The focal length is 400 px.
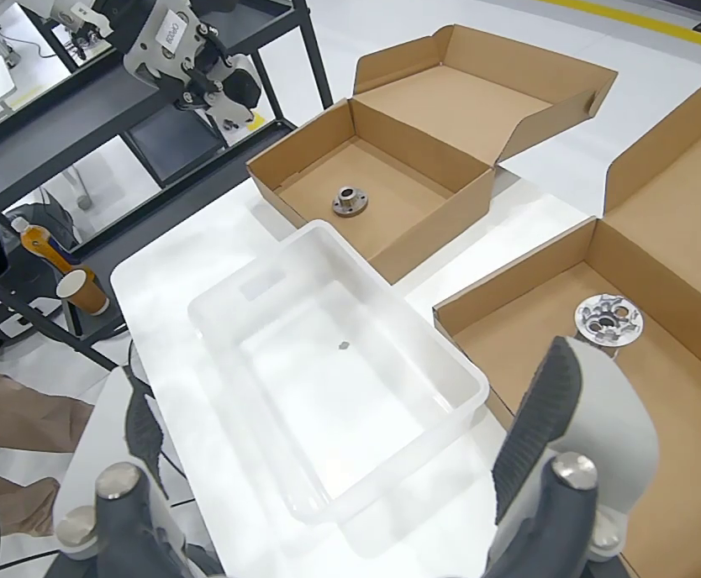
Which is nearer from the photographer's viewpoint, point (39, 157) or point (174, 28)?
point (174, 28)

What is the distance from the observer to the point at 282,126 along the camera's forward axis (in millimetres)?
1165

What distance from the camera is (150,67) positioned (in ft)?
1.205

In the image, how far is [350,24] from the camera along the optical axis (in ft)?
7.570

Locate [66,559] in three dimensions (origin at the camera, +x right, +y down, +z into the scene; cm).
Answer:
(-5.5, 5.2, 7.2)

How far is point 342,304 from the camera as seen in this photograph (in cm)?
52.5

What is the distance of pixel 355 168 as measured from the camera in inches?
27.01

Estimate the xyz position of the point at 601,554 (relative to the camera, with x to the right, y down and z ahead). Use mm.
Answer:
(47, 50, 70)

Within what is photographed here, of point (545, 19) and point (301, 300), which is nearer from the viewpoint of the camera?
point (301, 300)

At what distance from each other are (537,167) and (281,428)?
126.1 centimetres

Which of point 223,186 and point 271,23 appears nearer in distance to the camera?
point 271,23

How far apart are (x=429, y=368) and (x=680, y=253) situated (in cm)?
27.1

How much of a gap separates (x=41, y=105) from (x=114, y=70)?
158mm

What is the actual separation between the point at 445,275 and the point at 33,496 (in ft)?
3.898

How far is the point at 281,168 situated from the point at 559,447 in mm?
687

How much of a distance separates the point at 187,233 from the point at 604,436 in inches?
27.65

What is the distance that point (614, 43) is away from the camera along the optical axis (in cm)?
162.8

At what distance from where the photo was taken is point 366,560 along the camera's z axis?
0.353 meters

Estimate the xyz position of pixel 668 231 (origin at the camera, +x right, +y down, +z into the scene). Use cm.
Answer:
(31.4, -5.6, 39.0)

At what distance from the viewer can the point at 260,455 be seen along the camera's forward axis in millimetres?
435

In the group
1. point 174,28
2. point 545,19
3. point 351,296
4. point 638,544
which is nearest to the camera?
point 638,544

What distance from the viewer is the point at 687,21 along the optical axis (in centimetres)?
160.2

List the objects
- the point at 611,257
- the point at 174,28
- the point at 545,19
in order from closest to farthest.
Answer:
the point at 174,28, the point at 611,257, the point at 545,19
